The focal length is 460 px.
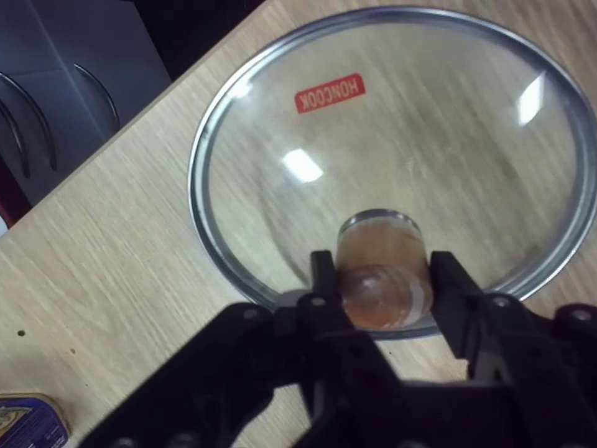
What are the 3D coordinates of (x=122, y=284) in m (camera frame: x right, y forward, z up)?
(-0.119, 0.310, -0.041)

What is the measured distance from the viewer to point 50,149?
672 mm

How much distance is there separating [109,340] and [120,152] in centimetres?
14.4

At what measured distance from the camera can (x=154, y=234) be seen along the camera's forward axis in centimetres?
28.8

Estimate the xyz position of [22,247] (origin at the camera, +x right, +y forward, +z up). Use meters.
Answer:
(-0.193, 0.321, -0.017)

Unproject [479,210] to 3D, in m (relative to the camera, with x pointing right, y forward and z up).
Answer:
(0.091, 0.229, 0.007)

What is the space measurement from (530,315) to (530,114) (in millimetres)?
121

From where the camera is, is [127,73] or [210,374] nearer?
[210,374]

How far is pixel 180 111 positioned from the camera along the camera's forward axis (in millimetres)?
254

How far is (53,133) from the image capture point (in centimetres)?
69.4

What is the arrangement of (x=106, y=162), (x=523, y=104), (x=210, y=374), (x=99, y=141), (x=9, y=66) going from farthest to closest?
(x=99, y=141), (x=9, y=66), (x=106, y=162), (x=523, y=104), (x=210, y=374)

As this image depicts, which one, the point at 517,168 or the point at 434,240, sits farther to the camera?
the point at 434,240

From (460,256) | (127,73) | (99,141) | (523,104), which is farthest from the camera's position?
(127,73)

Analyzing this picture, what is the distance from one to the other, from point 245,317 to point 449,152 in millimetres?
151

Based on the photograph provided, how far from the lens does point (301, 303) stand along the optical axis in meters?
0.126

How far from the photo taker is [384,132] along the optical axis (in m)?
0.227

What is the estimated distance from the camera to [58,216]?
0.304 meters

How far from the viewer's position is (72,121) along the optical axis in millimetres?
735

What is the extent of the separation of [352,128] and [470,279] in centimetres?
11.3

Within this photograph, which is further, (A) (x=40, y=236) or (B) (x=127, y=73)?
(B) (x=127, y=73)

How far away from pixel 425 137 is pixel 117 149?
6.96 inches

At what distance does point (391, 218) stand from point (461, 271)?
31mm

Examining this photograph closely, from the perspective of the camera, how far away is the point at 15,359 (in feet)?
1.211
